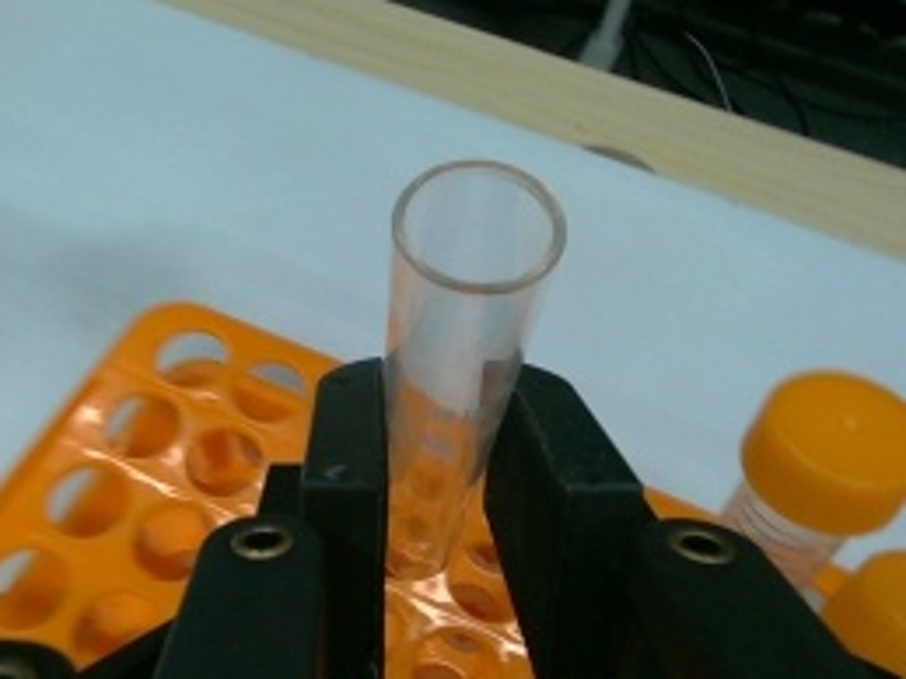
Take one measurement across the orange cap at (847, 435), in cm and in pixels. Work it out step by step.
Real span ≈ 2.0 cm
Opposite edges: (797, 519), (877, 387)
Span in the image = √((877 - 797)² + (519 - 387)²) = 154 px
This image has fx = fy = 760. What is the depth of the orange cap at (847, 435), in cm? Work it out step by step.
Distance = focal length · real span / span in the image = 760 · 2.0 / 154 = 9.9 cm
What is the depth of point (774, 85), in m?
1.563
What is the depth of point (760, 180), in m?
0.362
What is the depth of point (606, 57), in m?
1.529
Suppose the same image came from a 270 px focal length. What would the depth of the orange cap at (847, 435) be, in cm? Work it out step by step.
Distance = focal length · real span / span in the image = 270 · 2.0 / 154 = 3.5 cm
